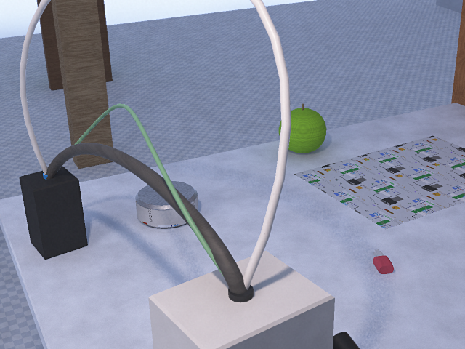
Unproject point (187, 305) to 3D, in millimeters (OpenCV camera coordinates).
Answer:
(-32, 92, 465)

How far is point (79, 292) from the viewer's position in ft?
2.466

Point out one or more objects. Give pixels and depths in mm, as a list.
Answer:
- plug (382, 262): 768 mm

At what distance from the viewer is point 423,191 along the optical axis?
962 millimetres

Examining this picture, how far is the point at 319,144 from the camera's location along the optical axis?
1.083 m

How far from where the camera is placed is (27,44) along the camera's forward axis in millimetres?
696

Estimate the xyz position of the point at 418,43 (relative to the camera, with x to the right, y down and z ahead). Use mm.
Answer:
(1236, -873, 4393)

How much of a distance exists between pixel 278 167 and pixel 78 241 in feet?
1.474

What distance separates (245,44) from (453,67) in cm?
139.4

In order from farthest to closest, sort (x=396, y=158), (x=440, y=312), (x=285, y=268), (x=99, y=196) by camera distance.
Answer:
(x=396, y=158), (x=99, y=196), (x=440, y=312), (x=285, y=268)

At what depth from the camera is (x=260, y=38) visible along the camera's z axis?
464.3 centimetres

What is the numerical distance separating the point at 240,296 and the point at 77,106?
7.186 ft

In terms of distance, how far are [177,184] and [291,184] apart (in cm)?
18.1

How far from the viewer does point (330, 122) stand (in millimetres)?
3049

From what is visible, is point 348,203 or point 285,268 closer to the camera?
point 285,268

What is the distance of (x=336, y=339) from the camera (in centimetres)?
54.9

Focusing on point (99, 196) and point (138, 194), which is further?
point (99, 196)

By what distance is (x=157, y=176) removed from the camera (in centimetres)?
55.7
